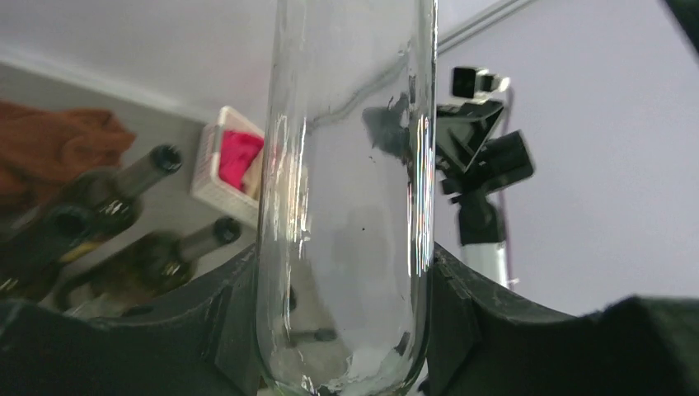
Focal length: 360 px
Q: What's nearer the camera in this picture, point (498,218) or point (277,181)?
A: point (277,181)
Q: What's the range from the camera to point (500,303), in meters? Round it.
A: 0.08
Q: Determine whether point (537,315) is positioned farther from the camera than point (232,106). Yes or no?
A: no
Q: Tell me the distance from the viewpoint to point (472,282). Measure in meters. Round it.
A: 0.09
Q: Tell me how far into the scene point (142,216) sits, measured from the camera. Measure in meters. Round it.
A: 0.60
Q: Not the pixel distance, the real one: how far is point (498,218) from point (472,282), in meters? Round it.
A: 0.43
